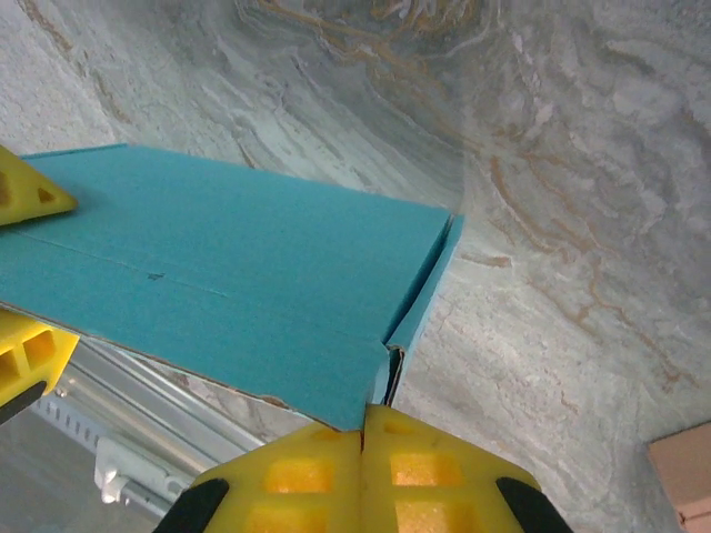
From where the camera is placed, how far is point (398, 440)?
0.07 metres

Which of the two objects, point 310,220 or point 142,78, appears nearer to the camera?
point 310,220

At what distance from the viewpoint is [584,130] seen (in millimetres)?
184

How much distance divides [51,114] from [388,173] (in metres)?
0.23

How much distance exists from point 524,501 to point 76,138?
1.045 ft

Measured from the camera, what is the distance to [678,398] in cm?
20.8

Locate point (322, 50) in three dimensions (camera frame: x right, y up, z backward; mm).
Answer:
(-17, 105, -208)

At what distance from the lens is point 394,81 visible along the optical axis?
20.3 centimetres

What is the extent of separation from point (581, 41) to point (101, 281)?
194 mm

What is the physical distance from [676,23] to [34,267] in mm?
231

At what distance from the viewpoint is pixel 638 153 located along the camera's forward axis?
181mm

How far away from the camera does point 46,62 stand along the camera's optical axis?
0.26 meters

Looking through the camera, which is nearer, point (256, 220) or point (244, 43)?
point (256, 220)

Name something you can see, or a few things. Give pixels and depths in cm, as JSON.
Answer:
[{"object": "wide teal lid", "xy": [223, 289], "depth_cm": 11.2}]

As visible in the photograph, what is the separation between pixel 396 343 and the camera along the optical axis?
0.10 m

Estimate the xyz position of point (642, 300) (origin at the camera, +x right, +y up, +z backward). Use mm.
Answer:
(132, -15, -199)

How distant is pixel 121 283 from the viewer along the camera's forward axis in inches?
4.32
